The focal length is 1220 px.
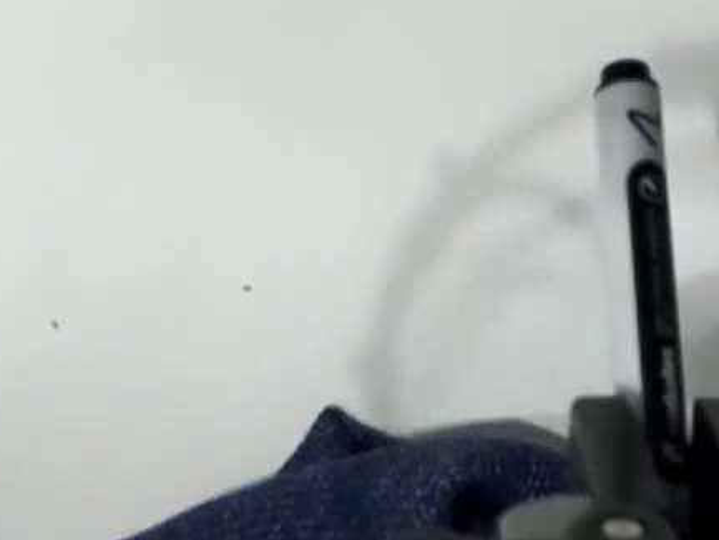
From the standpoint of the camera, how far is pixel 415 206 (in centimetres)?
34.3

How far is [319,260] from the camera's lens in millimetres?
357

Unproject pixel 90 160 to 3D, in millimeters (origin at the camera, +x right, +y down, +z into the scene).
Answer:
(-79, -32, 368)

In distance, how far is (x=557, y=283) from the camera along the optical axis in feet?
1.109

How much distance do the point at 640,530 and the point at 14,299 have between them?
0.987 feet

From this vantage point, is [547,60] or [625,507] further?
[547,60]

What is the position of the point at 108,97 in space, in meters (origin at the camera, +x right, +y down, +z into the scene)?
(-0.072, -0.049, 0.360)

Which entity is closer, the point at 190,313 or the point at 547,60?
the point at 547,60

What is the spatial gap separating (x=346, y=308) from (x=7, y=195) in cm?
11.0

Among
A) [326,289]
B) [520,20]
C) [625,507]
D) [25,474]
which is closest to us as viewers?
[625,507]

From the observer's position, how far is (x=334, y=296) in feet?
1.176

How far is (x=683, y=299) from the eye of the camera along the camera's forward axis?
329mm

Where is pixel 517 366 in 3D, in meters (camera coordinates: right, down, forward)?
(0.046, 0.028, 0.349)

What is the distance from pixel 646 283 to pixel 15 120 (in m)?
0.251

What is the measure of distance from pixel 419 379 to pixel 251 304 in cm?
5.5

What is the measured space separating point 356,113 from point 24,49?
0.330 feet

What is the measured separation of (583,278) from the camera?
33.5cm

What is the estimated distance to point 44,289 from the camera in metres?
0.387

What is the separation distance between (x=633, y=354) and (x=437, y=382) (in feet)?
0.631

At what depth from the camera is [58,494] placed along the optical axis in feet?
1.343

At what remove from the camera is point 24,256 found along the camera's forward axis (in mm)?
385

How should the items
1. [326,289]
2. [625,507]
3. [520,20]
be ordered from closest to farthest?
[625,507] → [520,20] → [326,289]
